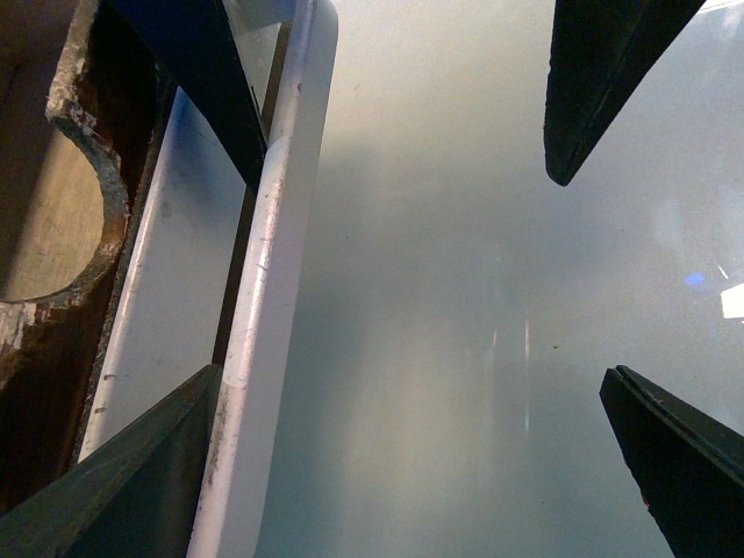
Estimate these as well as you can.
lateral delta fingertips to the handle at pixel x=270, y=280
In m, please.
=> Just about 0.030 meters left.
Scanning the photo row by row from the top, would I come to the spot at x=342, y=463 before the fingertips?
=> No.
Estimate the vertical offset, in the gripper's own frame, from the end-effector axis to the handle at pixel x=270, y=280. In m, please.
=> It's 0.022 meters up in the gripper's frame.
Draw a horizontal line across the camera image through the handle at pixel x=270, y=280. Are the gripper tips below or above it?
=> In the camera image, the gripper tips are below the handle at pixel x=270, y=280.
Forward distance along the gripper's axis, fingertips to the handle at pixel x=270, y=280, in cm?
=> Estimated 0.6 centimeters.
